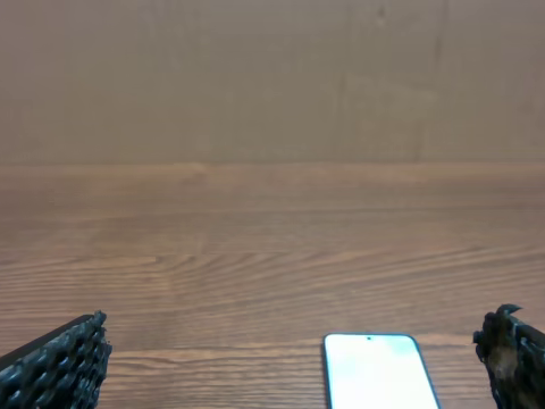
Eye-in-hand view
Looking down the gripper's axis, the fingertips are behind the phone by 11.6 cm.
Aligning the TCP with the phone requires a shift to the right.
